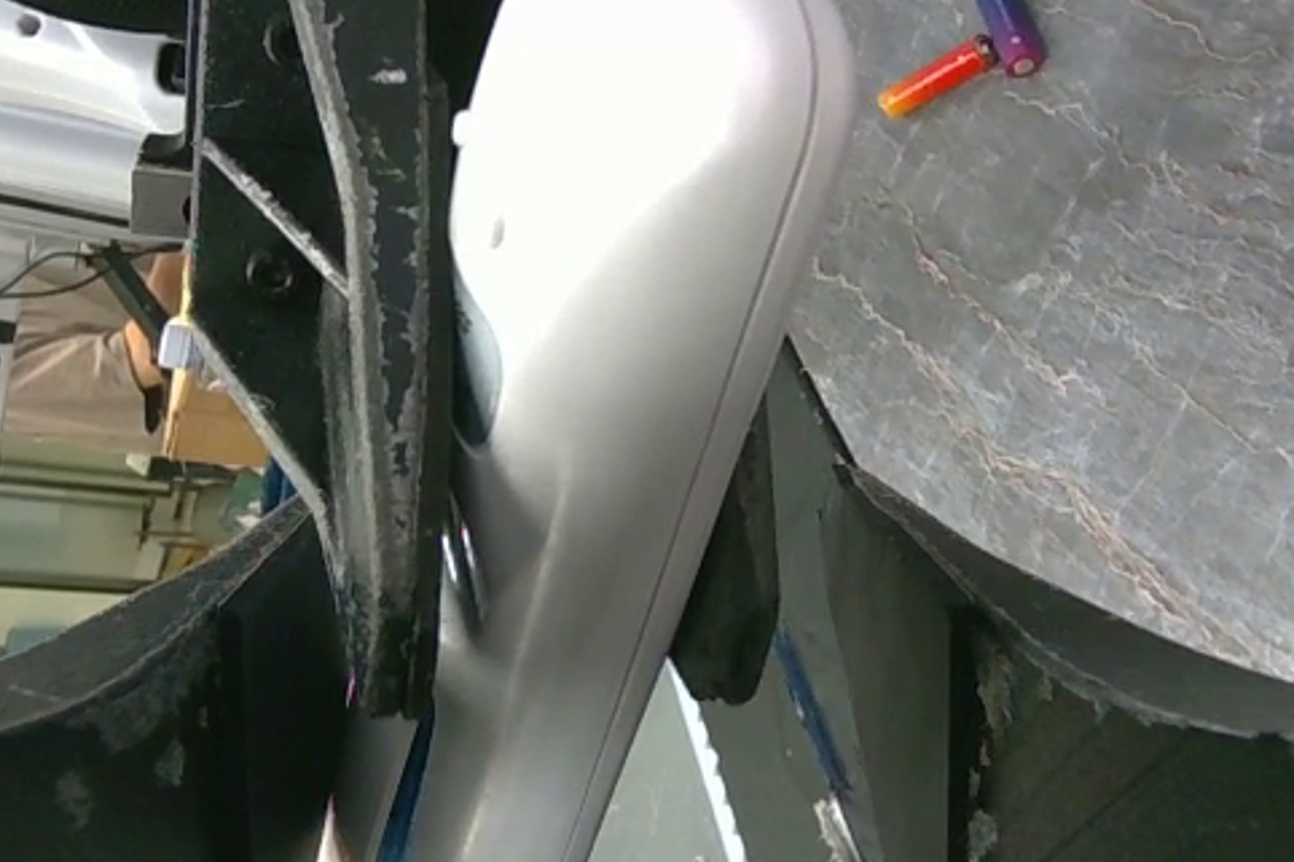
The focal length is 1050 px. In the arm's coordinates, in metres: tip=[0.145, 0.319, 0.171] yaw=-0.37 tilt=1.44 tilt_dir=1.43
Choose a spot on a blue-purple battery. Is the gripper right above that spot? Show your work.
Blue-purple battery: pixel (1010, 28)
Where the gripper would land: (1269, 587)
Error right in the picture: about -0.024 m
Error up in the picture: about 0.167 m
Picture right, in the arm's axes = (cos(yaw), sin(yaw)) = (cos(-0.37), sin(-0.37)) = (0.932, -0.362)
Picture up, in the arm's axes = (-sin(yaw), cos(yaw)) = (0.362, 0.932)
Move = error right * picture right + error up * picture up = -0.024 * (0.932, -0.362) + 0.167 * (0.362, 0.932) = (0.038, 0.164) m
Goal = tip + move = (0.145, 0.319) + (0.038, 0.164) = (0.183, 0.483) m
Distance to move = sqrt(0.038^2 + 0.164^2) = 0.168 m
Lined up (within 0.02 m)? 0.168 >= 0.02, so no
